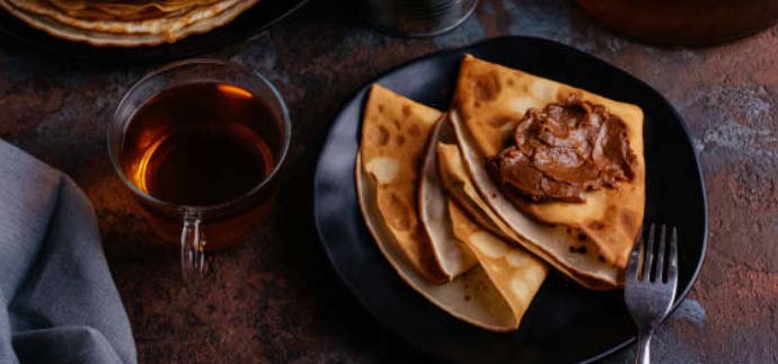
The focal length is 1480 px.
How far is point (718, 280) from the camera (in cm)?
75.3
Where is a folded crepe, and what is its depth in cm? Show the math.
Location: (412, 239)
Edges: (364, 113), (509, 329)
Span in the image = sqrt((509 - 364)**2 + (329 - 113)**2) = 260 px
Actual span ~ 12.8 cm
Depth = focal length * actual span / span in the image = 1480 * 12.8 / 260 = 72.9 cm
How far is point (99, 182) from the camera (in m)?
0.78
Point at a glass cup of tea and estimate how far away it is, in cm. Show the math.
Location: (201, 151)
Edges: (201, 59), (201, 271)
Span in the image = 271 - 59 = 212 px
Actual span ~ 10.6 cm
Depth = focal length * actual span / span in the image = 1480 * 10.6 / 212 = 74.0 cm
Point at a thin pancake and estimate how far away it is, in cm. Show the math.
Location: (497, 123)
Edges: (461, 69), (635, 236)
Span in the image = sqrt((635 - 461)**2 + (236 - 69)**2) = 241 px
Actual span ~ 12.1 cm
Depth = focal length * actual span / span in the image = 1480 * 12.1 / 241 = 74.3 cm
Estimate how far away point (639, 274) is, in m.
0.71
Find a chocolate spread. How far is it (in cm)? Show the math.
Location: (565, 152)
Edges: (489, 170), (627, 138)
Span in the image = sqrt((627 - 489)**2 + (170 - 138)**2) = 142 px
Actual span ~ 7.0 cm
Depth = focal length * actual span / span in the image = 1480 * 7.0 / 142 = 73.0 cm
